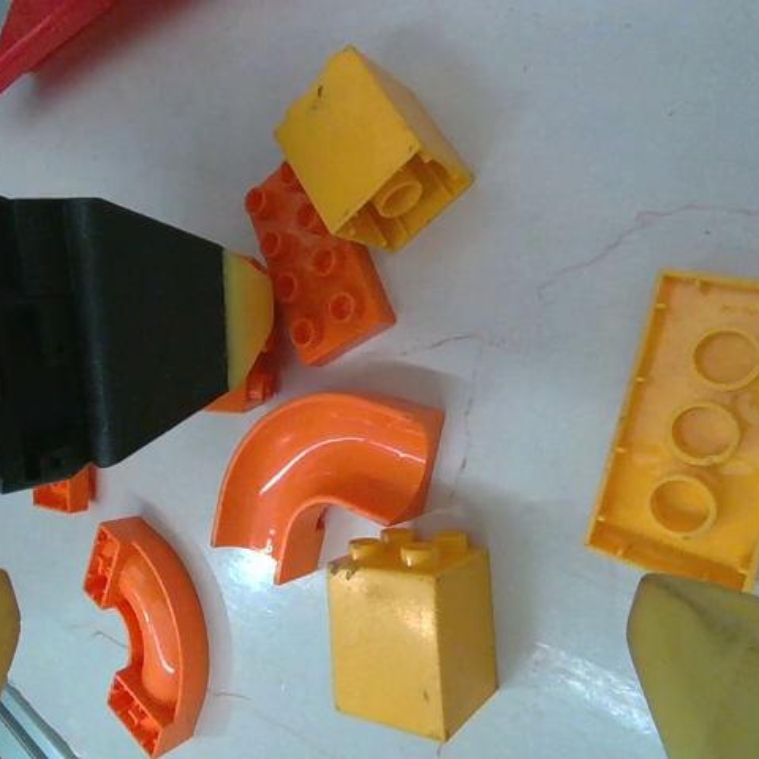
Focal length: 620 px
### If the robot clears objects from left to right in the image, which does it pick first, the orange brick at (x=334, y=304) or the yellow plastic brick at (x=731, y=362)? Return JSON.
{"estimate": "the orange brick"}

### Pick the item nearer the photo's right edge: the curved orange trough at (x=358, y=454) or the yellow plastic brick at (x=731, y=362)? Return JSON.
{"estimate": "the yellow plastic brick"}

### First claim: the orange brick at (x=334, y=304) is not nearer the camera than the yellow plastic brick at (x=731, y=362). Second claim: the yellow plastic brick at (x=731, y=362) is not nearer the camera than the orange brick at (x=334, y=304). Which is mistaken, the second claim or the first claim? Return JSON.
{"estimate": "the second claim"}

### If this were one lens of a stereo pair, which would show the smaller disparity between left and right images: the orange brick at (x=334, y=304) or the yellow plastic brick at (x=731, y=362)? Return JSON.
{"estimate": "the orange brick"}

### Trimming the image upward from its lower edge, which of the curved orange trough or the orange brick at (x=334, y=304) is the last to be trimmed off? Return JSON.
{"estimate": "the orange brick"}

